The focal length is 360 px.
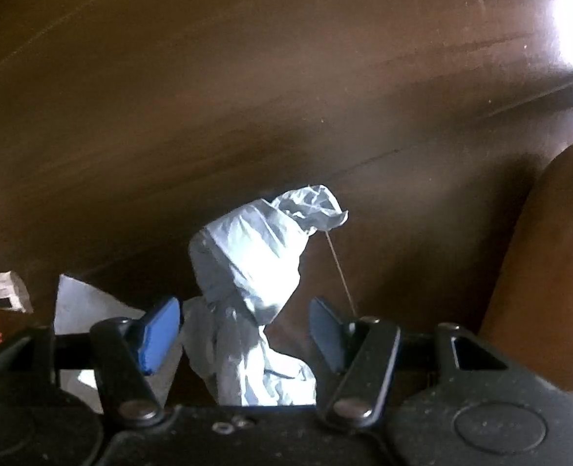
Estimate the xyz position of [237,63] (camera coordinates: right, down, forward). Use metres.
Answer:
(-0.021, -0.078, 0.154)

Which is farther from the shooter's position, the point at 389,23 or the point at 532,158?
the point at 532,158

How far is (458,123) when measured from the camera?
17.0 cm

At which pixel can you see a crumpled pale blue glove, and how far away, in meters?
(248, 277), 0.134 meters

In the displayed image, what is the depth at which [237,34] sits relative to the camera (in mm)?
150

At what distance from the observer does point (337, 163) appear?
0.170 meters

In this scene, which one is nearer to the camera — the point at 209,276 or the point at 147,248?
the point at 209,276

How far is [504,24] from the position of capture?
157 mm

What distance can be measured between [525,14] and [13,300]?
14.12 inches

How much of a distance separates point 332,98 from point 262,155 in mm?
43

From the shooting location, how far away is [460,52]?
0.161 m

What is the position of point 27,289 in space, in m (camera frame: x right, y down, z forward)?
(-0.151, 0.035, 0.173)

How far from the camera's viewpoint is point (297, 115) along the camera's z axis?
6.41 inches

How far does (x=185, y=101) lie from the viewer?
156mm

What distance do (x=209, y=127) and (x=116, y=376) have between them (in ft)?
0.407

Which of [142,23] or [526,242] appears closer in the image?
[142,23]

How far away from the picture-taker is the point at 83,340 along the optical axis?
3.18 inches

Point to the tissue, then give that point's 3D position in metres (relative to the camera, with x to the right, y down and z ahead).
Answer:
(83, 306), at (-0.114, 0.043, 0.181)

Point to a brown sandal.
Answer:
(571,268)

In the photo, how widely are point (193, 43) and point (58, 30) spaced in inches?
3.00
